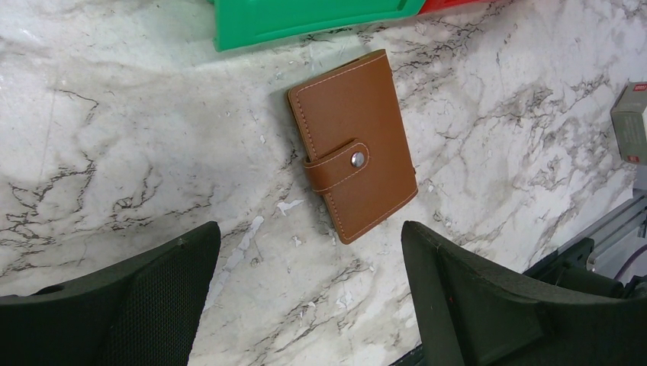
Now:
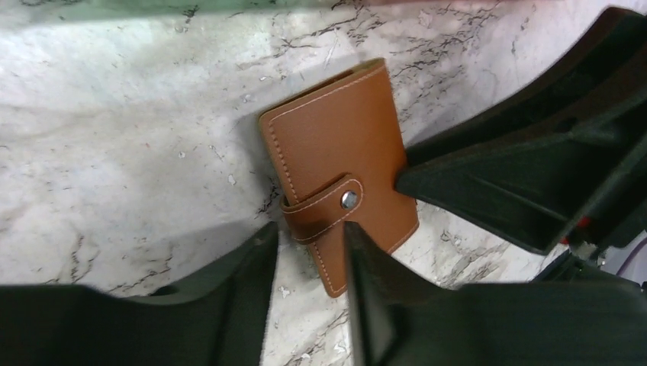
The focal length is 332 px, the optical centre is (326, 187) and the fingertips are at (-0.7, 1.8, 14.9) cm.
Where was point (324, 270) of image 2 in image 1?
[337, 218]
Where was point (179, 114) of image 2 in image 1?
[228, 83]
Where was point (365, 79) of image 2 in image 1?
[370, 63]
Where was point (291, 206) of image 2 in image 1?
[311, 162]
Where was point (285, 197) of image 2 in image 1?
[307, 154]
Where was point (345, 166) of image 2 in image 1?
[354, 132]
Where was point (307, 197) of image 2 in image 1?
[324, 155]
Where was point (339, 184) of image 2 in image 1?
[350, 146]
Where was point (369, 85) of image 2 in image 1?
[373, 70]
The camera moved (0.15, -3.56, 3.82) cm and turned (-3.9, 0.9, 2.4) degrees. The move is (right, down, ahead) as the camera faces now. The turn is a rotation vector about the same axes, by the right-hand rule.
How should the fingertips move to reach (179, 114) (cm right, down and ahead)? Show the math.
Same point in image 1: (228, 83)
Lens distortion: small
Without the rotation = (228, 83) rotated by (3.9, -0.9, -2.4) degrees = (215, 61)
Shift in y = 61 - 114 = -53 px
Pixels from centre = 61 - 187 = -126 px
Depth = (focal length · move down - pixels from centre · move ahead) / shift = (332 · (-3.56) - (-126) · 3.82) / (-53) = (-1181.92 - (-481.32)) / (-53) = -700.6 / (-53) = 13.2 cm
Right of the camera = (x - centre x) · depth / focal length = (179 - 326) · 13.2 / 332 = -5.8 cm
Down from the camera = (y - centre y) · depth / focal length = (114 - 187) · 13.2 / 332 = -2.9 cm
From the fingertips = (right, down, depth) - fingertips = (-5.8, -2.9, 13.2) - (-0.7, 1.8, 14.9) = (-5.1, -4.7, -1.7) cm
Between the fingers? no
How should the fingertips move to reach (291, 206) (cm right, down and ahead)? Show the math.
Same point in image 1: (311, 162)
Lens distortion: small
Without the rotation = (311, 162) rotated by (3.9, -0.9, -2.4) degrees = (304, 140)
Shift in y = 140 - 206 = -66 px
Pixels from centre = 140 - 187 = -47 px
Depth = (focal length · move down - pixels from centre · move ahead) / shift = (332 · (-3.56) - (-47) · 3.82) / (-66) = (-1181.92 - (-179.54)) / (-66) = -1002.38 / (-66) = 15.2 cm
Right of the camera = (x - centre x) · depth / focal length = (291 - 326) · 15.2 / 332 = -1.6 cm
Down from the camera = (y - centre y) · depth / focal length = (206 - 187) · 15.2 / 332 = 0.9 cm
From the fingertips = (right, down, depth) - fingertips = (-1.6, 0.9, 15.2) - (-0.7, 1.8, 14.9) = (-0.9, -0.9, 0.3) cm
Between the fingers? maybe
